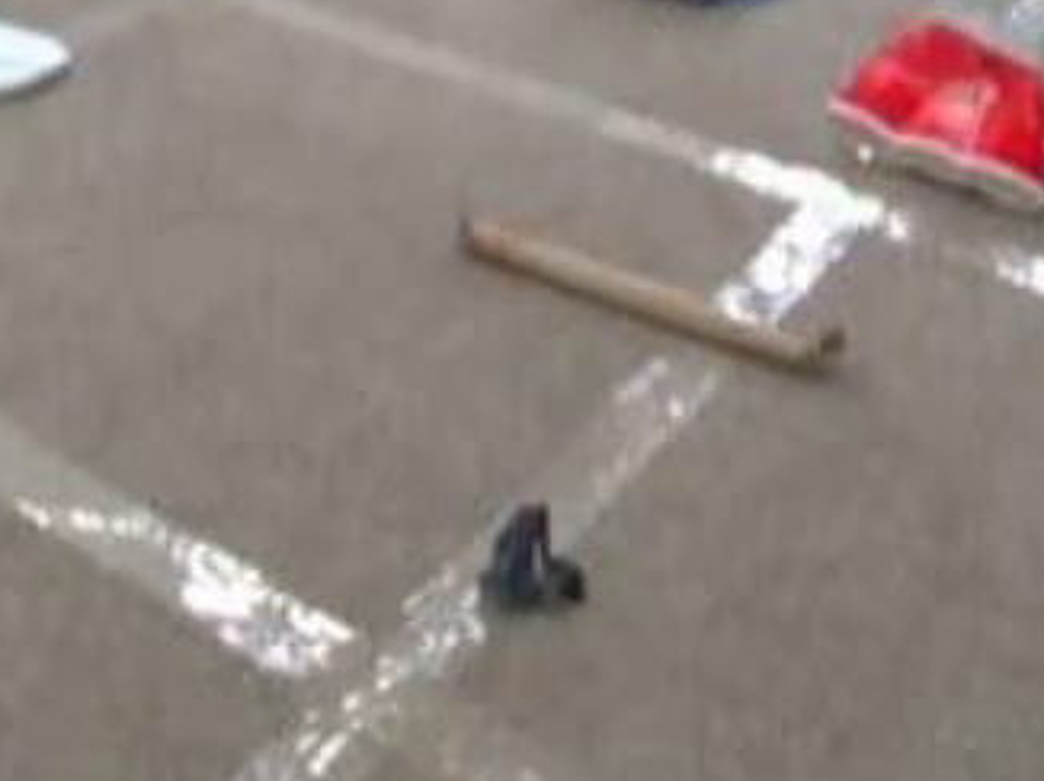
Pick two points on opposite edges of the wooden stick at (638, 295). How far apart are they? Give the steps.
Actual size ≈ 24.5 cm
Edges: (463, 242), (839, 357)
Size in the image = √((839 − 463)² + (357 − 242)²) = 393 px
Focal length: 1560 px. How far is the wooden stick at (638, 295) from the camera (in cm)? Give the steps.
Distance = focal length × actual size / size in the image = 1560 × 24.5 / 393 = 97.3 cm
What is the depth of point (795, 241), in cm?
103.5
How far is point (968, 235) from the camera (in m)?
1.05
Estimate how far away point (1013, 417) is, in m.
0.88
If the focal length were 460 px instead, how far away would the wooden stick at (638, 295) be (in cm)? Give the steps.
Distance = focal length × actual size / size in the image = 460 × 24.5 / 393 = 28.7 cm
